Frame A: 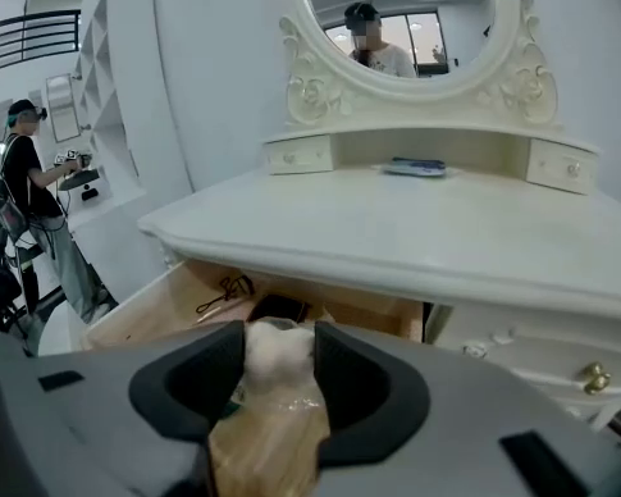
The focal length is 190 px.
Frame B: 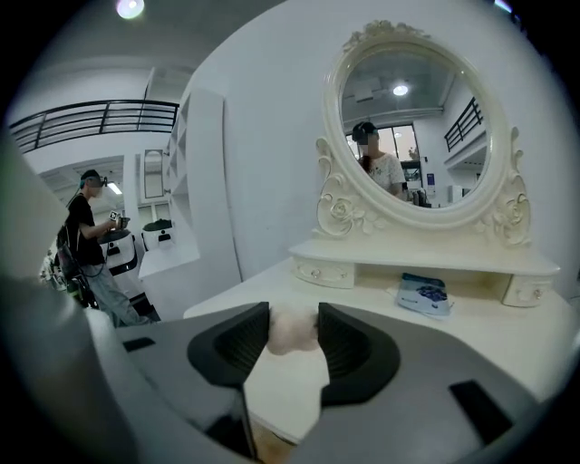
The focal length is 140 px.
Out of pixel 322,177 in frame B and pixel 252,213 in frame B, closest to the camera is pixel 322,177 in frame B.
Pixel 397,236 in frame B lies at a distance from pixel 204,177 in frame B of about 96.8 centimetres.
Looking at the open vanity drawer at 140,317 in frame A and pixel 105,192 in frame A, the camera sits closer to the open vanity drawer at 140,317 in frame A.
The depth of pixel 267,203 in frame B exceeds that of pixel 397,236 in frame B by 32.3 centimetres.
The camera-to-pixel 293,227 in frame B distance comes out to 56.8 centimetres.
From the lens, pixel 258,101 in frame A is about 49.7 centimetres away.
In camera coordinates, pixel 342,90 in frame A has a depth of 37.6 centimetres.
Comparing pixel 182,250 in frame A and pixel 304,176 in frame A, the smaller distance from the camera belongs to pixel 182,250 in frame A.
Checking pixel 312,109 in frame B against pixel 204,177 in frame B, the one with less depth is pixel 312,109 in frame B.
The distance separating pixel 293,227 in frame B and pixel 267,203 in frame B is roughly 17.8 centimetres.
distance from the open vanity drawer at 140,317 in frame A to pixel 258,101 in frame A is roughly 64.7 centimetres
